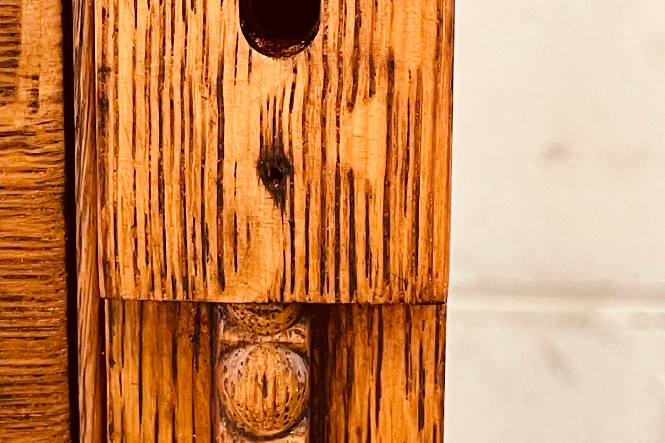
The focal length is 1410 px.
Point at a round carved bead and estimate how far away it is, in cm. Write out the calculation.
Position in the image: (264, 387)
Edge pixels: (243, 347), (285, 430)
Apparent size = sqrt((285 - 243)^2 + (430 - 347)^2) = 93 px
Actual size ≈ 1.6 cm
Distance = focal length * actual size / apparent size = 1410 * 1.6 / 93 = 24.3 cm
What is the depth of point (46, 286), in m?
0.258
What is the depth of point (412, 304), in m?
0.246
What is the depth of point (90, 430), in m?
0.255
